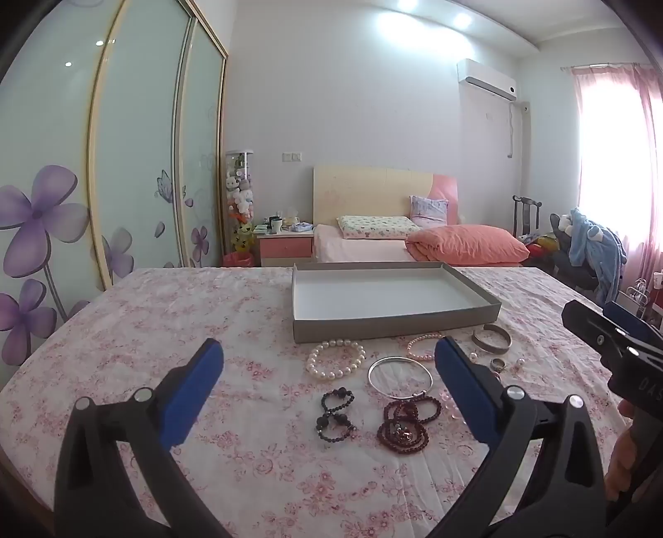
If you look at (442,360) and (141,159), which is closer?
(442,360)

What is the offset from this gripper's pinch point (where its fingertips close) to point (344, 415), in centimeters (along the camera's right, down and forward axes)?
(1.2, 9.5, 7.1)

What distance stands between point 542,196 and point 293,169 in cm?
283.0

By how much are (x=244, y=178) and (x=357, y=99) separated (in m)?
1.306

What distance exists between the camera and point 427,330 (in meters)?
0.330

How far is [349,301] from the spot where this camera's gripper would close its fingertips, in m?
0.287

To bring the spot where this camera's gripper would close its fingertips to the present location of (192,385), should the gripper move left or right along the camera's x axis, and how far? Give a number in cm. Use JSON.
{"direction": "left", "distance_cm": 4.9}

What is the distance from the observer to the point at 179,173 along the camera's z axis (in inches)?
51.21

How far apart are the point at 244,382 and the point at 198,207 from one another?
1.801 metres

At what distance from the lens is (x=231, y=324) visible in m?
0.340

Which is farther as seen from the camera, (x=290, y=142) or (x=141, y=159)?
(x=290, y=142)

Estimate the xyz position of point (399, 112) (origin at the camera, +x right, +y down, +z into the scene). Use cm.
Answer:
(67.3, -154.9, 208.9)

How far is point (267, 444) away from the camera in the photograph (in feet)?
0.566

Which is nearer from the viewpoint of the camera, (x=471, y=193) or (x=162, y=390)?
(x=162, y=390)

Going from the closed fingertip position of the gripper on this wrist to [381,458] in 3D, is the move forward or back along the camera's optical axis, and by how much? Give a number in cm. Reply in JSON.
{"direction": "forward", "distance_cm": 3.2}

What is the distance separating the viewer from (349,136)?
2143 mm

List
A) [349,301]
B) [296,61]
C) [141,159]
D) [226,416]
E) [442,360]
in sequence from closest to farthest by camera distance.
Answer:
1. [442,360]
2. [226,416]
3. [349,301]
4. [141,159]
5. [296,61]

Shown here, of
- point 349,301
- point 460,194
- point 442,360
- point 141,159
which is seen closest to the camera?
point 442,360

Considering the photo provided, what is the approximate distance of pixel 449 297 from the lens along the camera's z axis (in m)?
0.431

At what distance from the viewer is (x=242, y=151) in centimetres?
192.1

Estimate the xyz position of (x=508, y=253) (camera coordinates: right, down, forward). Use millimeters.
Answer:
(1048, -98, 1237)

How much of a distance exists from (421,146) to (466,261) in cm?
155.8

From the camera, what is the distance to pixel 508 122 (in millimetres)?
2169

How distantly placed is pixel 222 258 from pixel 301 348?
7.365 feet

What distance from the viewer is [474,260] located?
1.244m

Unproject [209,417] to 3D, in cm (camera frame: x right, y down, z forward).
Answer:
(-11.3, 13.8, 18.9)

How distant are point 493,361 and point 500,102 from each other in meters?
3.394
